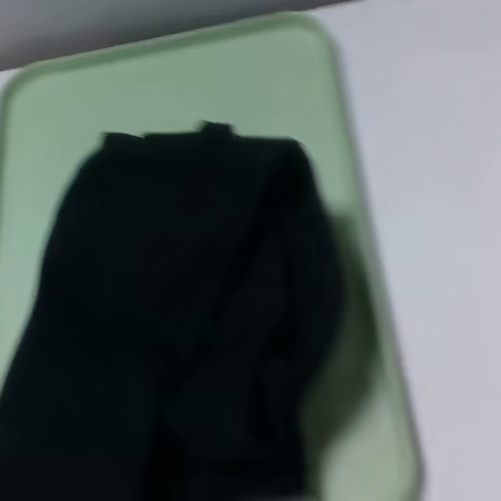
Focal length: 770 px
Query: What distance lies between the folded short sleeve located at (180,298) and the tips of the gripper, in cm? Digits only.
Result: 32.3
